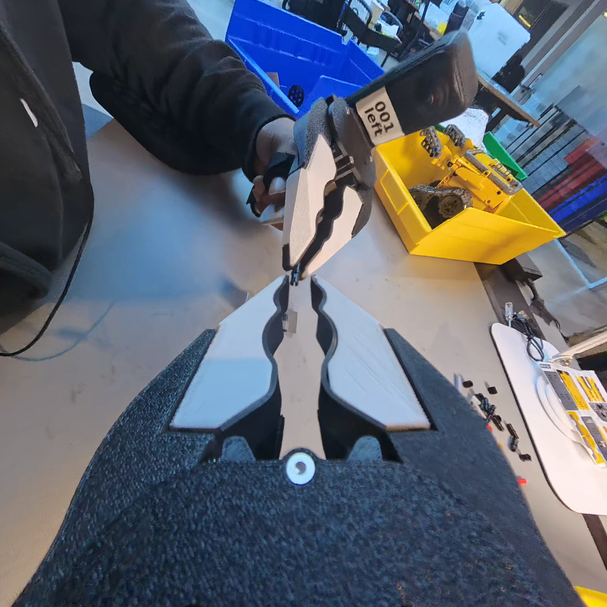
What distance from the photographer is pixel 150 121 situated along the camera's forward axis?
11.09 inches

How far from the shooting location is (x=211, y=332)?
94 mm

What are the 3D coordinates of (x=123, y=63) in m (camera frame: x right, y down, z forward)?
(-0.184, -0.245, 0.260)

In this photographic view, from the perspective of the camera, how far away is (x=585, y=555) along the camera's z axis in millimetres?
244

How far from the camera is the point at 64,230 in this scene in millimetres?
188

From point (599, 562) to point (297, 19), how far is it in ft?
2.745

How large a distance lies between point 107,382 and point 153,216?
15.6cm

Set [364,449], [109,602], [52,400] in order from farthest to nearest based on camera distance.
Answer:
[52,400] > [364,449] > [109,602]

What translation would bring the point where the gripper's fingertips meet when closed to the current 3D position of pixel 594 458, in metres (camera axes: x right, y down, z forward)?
(0.346, 0.199, 0.151)

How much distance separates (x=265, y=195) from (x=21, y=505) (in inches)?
9.85

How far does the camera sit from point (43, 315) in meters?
0.169

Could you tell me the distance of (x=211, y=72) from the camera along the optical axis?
0.827ft

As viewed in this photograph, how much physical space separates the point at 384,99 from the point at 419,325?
23.9cm

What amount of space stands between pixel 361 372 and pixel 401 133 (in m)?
0.215

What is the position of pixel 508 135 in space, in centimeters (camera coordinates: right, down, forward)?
(372.8, -306.1, 463.1)

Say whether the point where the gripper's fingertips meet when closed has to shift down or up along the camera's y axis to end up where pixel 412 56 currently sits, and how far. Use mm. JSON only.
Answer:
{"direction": "up", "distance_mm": 162}

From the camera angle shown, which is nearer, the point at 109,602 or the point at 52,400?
the point at 109,602

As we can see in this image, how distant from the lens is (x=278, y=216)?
0.179 m

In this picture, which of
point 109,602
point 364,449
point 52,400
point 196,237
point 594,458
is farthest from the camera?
point 594,458

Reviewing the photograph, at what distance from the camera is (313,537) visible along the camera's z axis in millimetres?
43

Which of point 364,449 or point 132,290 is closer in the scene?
point 364,449

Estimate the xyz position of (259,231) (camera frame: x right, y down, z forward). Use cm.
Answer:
(-5.1, -8.2, 29.1)

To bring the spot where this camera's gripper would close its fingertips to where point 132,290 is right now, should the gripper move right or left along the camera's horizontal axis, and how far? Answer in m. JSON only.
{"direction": "left", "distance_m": 0.135}

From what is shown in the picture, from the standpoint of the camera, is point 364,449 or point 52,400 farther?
point 52,400

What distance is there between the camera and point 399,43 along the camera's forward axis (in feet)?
5.578

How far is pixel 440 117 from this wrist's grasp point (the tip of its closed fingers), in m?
0.158

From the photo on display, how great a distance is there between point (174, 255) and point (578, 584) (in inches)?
18.35
